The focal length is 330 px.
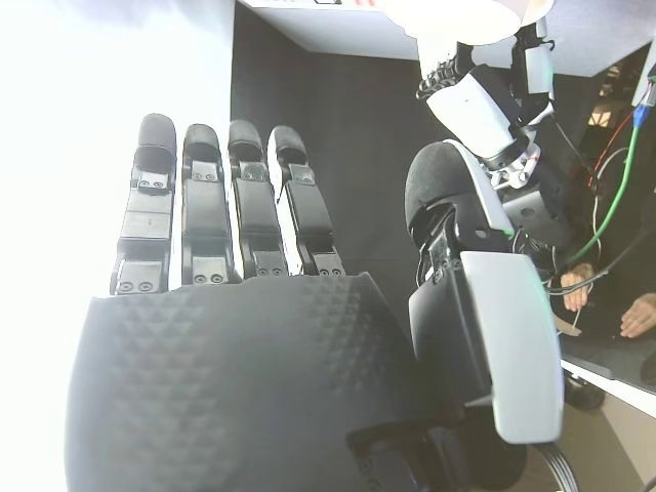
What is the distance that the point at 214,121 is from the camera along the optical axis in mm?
563
